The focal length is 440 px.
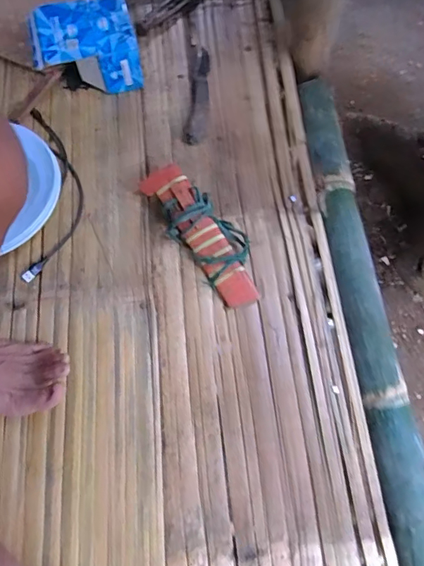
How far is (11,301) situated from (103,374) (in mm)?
166

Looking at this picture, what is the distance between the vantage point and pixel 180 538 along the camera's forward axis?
1.702ft

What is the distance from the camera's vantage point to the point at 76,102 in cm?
73.0

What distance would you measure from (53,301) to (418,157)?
3.904 feet

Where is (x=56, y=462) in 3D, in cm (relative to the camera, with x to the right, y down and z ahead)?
(-18.8, 21.7, 54.4)

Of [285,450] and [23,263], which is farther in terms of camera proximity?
[23,263]

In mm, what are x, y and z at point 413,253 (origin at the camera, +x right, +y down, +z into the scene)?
(630, -93, 1374)

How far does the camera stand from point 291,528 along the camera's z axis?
0.52 m

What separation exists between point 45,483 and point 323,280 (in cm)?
44.2

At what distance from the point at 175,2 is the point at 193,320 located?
61.8 cm

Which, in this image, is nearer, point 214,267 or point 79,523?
point 79,523

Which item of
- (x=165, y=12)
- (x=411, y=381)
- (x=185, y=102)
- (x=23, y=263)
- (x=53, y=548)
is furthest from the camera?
(x=411, y=381)

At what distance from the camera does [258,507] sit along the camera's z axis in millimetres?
528

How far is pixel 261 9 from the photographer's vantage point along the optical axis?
2.630 ft

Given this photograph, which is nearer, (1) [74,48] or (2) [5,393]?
(2) [5,393]

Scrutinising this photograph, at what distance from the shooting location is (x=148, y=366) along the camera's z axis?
585 mm

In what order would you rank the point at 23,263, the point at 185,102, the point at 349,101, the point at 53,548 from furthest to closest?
the point at 349,101 → the point at 185,102 → the point at 23,263 → the point at 53,548

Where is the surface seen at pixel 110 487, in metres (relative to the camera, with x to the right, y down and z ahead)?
(-0.120, 0.242, 0.533)

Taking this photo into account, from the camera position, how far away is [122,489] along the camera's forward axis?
53.3 centimetres

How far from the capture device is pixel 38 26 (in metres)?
0.69

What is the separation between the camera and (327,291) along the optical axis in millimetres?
625

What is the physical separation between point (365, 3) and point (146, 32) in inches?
52.69

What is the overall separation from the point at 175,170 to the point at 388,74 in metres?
1.38
